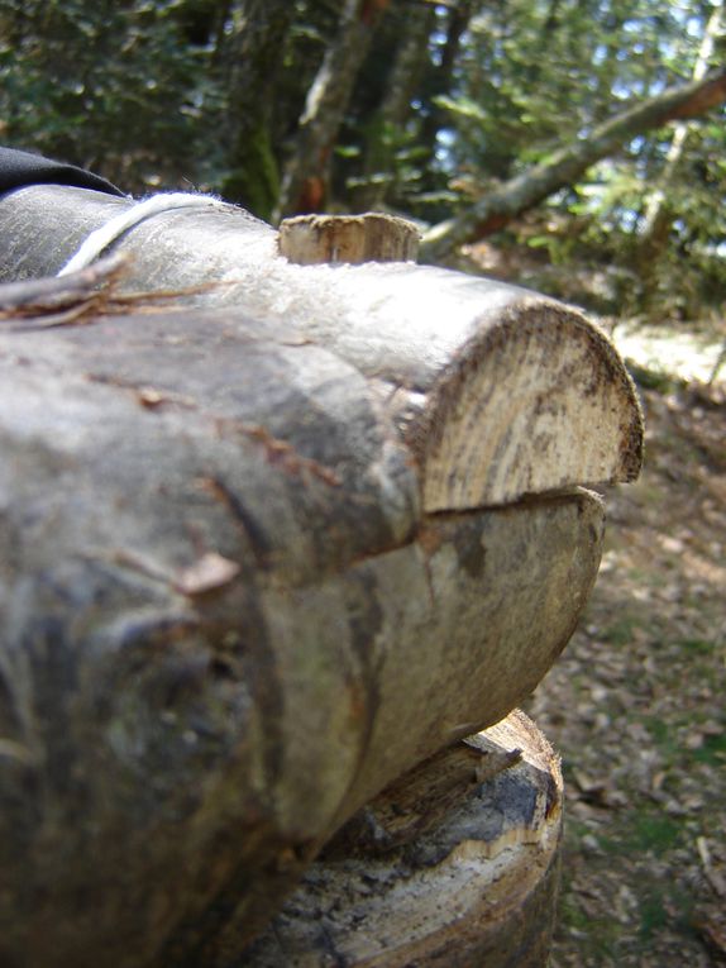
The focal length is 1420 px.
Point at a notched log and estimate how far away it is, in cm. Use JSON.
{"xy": [436, 871], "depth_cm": 63.0}
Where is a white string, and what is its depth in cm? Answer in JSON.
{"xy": [129, 223], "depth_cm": 67.1}
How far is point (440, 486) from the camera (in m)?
0.538
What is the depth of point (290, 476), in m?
0.489
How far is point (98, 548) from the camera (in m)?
0.443
